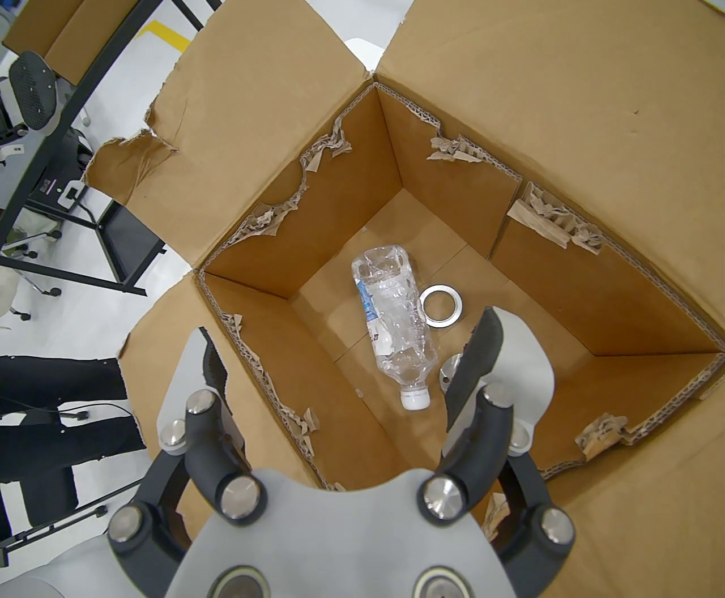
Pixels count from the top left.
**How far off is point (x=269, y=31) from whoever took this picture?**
213 millimetres.

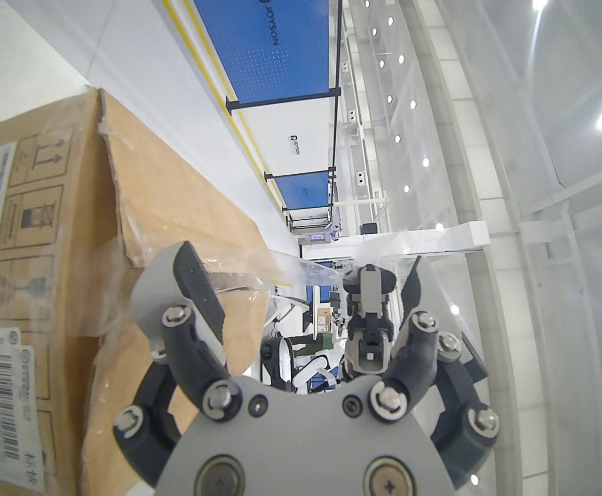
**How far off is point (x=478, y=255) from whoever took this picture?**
5948 millimetres.

